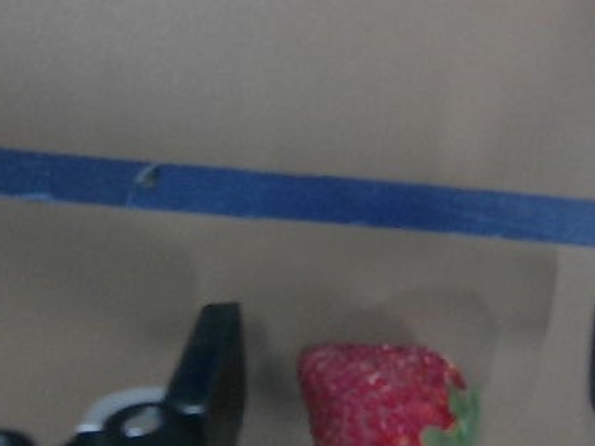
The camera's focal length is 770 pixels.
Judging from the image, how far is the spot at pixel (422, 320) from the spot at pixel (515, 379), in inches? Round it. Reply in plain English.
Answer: 1 in or so.
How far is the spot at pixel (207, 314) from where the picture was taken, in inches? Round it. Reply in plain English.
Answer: 6 in from the camera.
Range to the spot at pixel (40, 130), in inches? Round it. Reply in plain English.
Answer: I'd say 6 in.
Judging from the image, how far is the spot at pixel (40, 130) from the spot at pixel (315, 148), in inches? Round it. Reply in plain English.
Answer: Roughly 2 in.
